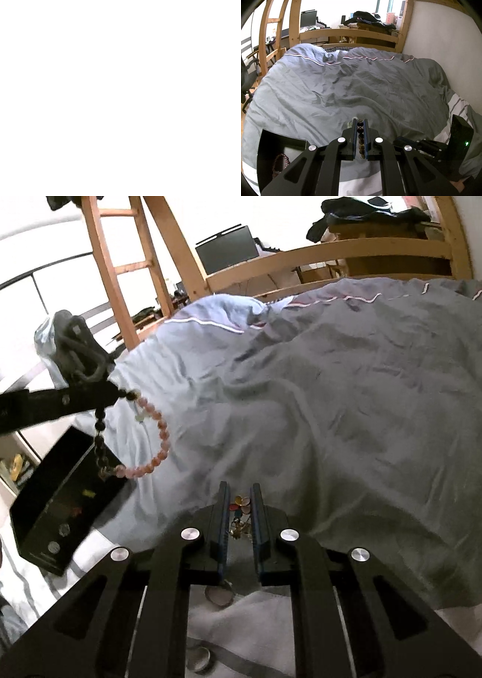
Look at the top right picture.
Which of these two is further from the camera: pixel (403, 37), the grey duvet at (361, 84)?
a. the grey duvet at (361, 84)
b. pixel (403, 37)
b
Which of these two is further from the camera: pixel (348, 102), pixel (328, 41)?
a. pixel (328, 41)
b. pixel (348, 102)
a
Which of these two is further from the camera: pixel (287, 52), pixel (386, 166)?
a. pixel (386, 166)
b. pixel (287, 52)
b
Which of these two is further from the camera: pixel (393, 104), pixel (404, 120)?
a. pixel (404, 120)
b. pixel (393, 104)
b
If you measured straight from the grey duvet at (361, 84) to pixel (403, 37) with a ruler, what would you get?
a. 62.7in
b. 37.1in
b
